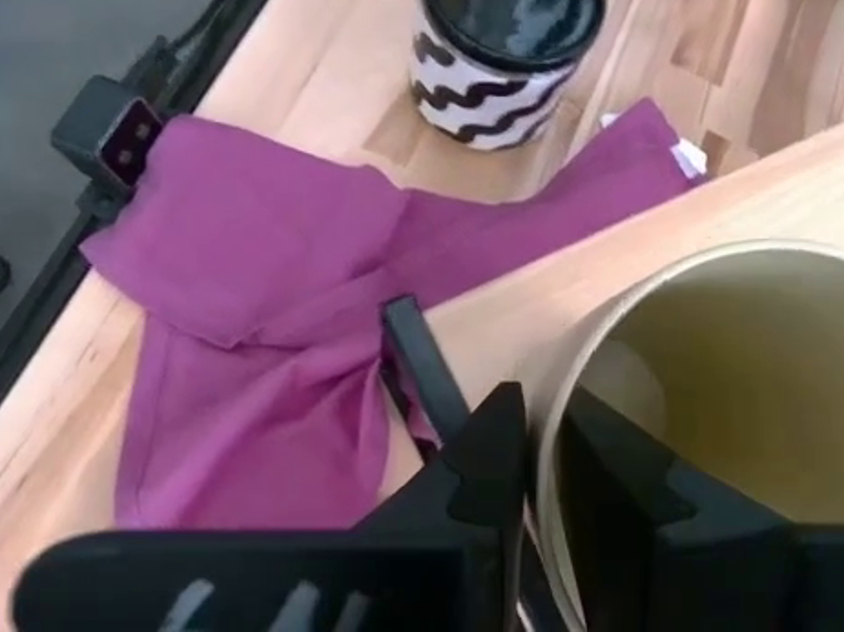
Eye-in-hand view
Determine how far the end effector tips are from the beige cup near [770, 414]. (in mm)
72 mm
